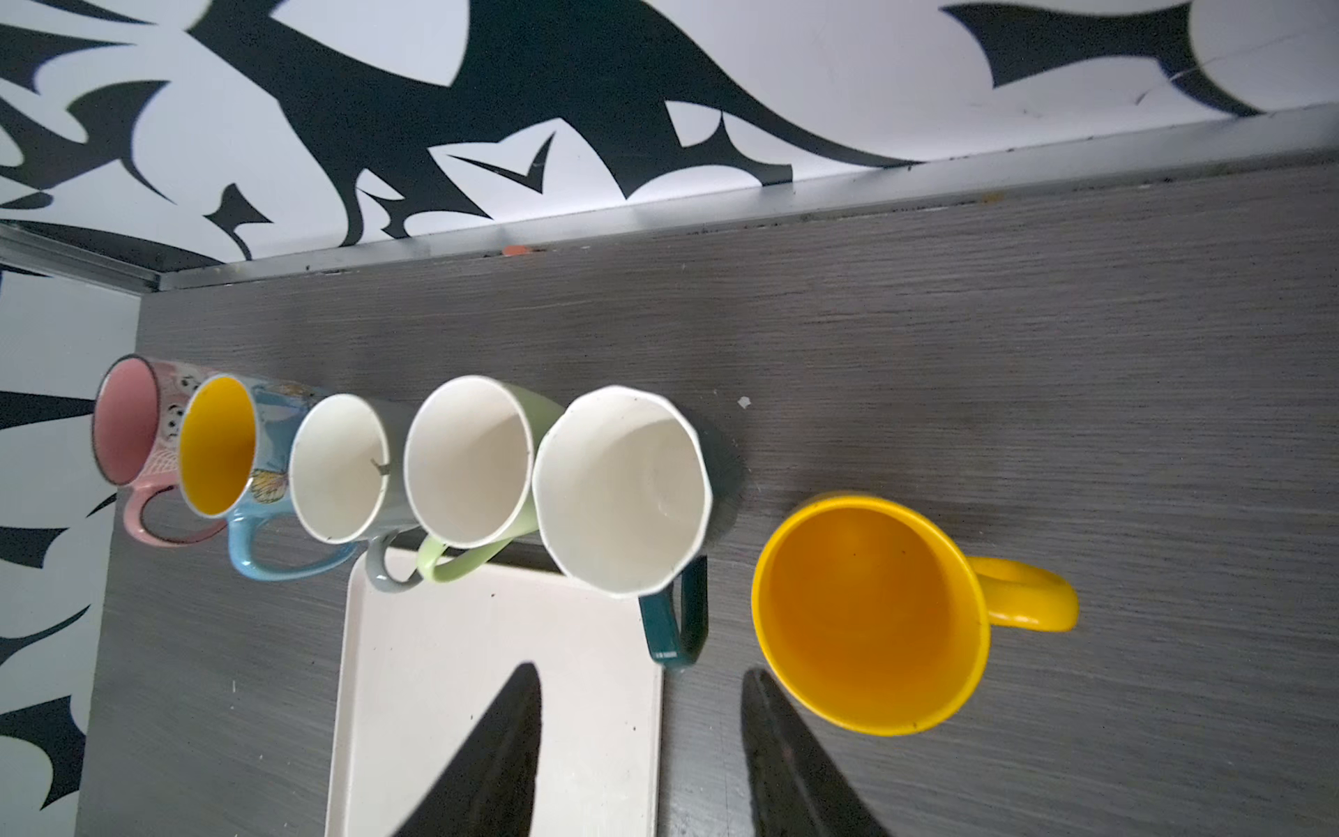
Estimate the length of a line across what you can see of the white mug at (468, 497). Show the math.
True span ≈ 10.3 cm
Endpoints: (451, 579), (494, 380)
Apparent span = √((494 − 451)² + (579 − 380)²) = 204 px
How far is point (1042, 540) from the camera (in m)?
0.24
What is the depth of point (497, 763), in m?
0.07
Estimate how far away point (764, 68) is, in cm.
24.3
